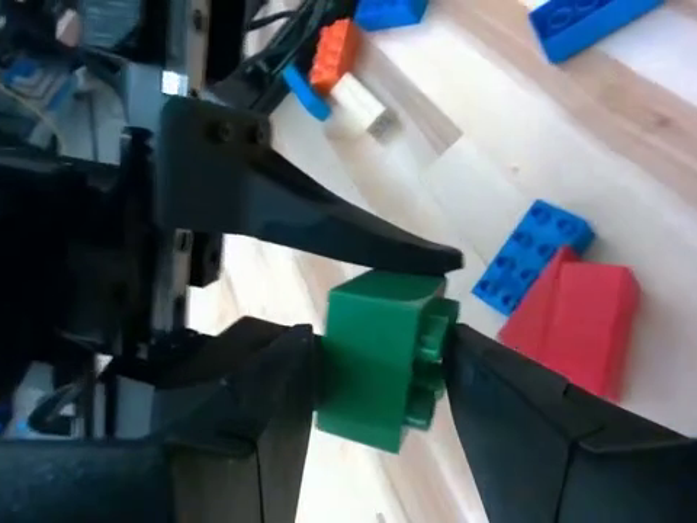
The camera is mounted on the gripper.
gripper advance to level with the blue brick located at <318, 108>: 350 millimeters.
gripper advance to level with the blue block located at <551, 227>: 144 millimeters.
the blue brick located at <318, 108> horizontal side vs hand: Left.
hand lateral shift for the blue block located at <551, 227>: 104 millimeters right.
